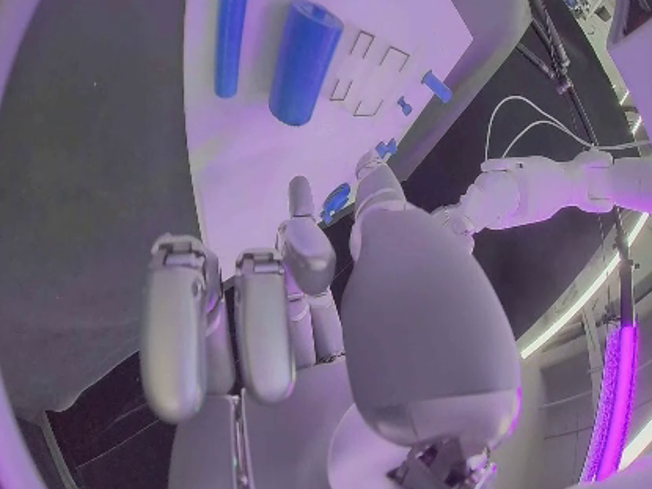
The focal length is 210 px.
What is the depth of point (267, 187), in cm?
21.8
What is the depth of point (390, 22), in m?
0.146
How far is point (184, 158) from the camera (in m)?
0.119
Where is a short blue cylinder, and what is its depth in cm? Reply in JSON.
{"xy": [311, 32], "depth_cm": 8.7}
